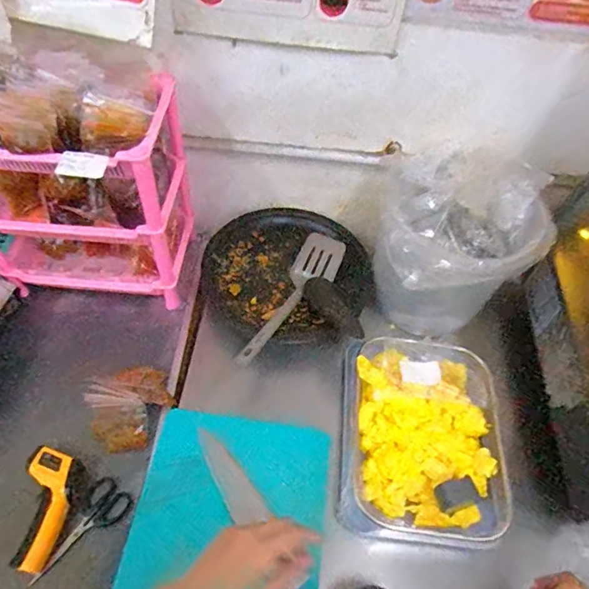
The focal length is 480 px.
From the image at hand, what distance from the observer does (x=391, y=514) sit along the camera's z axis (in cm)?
62.2

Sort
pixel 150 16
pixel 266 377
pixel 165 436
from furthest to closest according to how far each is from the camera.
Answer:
pixel 266 377 > pixel 165 436 > pixel 150 16

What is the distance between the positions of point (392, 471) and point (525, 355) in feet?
1.011

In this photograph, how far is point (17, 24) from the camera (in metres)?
0.588

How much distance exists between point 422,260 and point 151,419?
1.525 feet

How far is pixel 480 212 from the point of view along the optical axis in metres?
0.697

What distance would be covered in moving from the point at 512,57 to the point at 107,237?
624 millimetres

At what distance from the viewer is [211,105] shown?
2.406ft

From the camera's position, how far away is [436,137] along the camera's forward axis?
0.738 meters

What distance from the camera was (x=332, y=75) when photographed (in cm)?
69.6

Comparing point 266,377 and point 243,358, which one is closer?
point 243,358

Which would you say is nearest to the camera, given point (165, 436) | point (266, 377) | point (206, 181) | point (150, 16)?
point (150, 16)

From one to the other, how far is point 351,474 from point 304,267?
34.8 centimetres

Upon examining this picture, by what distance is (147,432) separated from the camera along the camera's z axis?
2.254ft

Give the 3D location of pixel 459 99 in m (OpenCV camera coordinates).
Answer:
(0.242, -0.287, 0.700)

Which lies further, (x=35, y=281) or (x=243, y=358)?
(x=35, y=281)

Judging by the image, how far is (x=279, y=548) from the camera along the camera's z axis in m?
0.446

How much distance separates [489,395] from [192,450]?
0.431m

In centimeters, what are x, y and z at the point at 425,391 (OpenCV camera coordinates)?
(18.9, 13.9, 68.8)

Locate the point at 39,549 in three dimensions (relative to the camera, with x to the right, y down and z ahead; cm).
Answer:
(-31.0, 31.0, 58.1)

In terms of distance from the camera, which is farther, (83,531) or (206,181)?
(206,181)

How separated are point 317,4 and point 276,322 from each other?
434mm

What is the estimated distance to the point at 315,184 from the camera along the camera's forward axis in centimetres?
85.3
